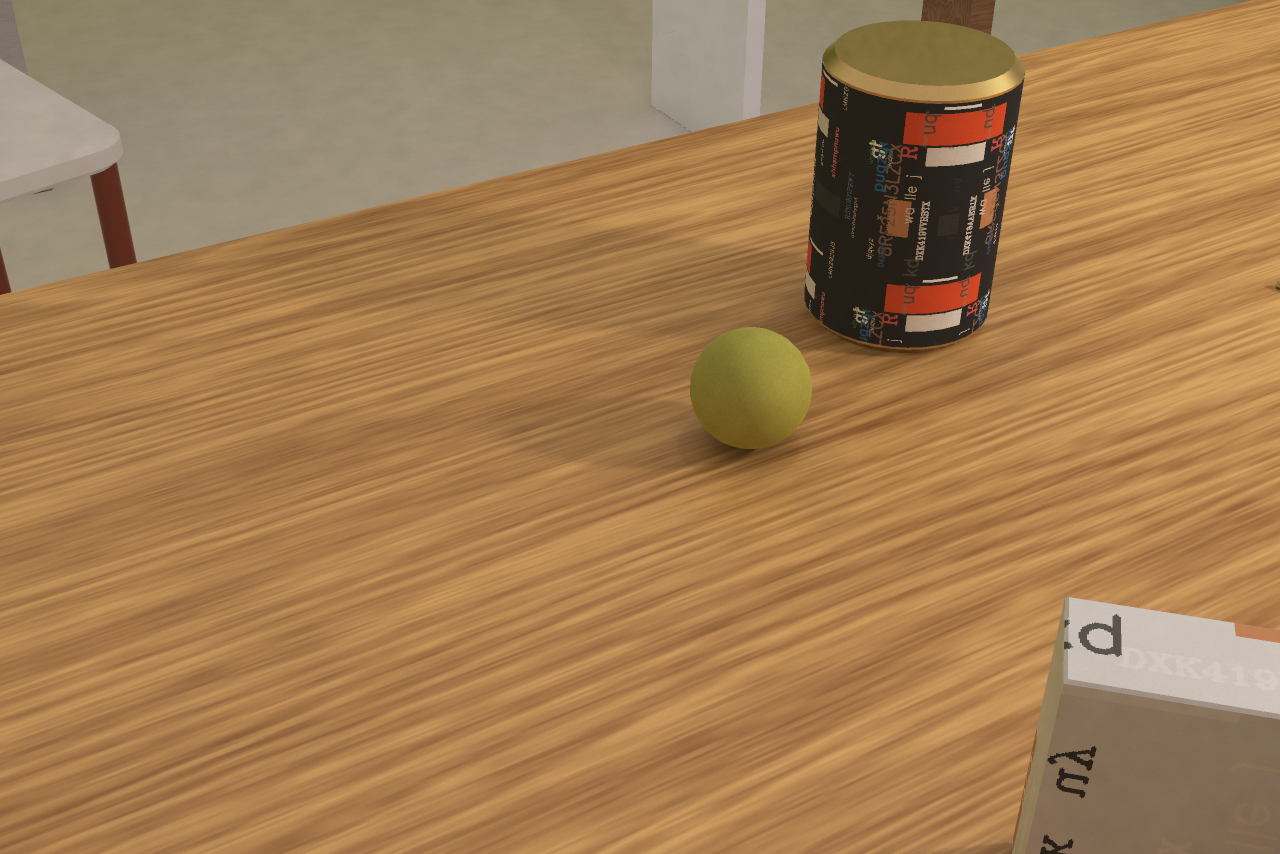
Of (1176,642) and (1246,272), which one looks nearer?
(1176,642)

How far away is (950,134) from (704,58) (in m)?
2.067

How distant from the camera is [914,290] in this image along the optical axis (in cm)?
58.1

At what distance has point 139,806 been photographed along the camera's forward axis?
40.9cm

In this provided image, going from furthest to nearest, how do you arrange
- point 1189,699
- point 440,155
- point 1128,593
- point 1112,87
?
point 440,155, point 1112,87, point 1128,593, point 1189,699

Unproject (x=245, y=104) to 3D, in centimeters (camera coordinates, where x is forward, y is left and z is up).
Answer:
(274.7, 70.5, 57.6)

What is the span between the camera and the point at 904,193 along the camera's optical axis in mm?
559

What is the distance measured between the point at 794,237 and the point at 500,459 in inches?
8.13

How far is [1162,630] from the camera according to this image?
34.3 centimetres

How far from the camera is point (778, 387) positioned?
520 mm

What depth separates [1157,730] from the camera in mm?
331

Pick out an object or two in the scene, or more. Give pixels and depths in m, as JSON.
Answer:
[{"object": "ball", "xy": [750, 388], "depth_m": 0.519}]

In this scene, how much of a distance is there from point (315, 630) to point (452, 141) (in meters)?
2.236

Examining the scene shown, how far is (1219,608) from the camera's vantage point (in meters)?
0.478

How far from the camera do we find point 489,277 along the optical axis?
649 mm

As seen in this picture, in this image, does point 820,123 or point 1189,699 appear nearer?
point 1189,699

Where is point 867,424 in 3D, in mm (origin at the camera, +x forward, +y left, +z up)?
(560, -83, 1)
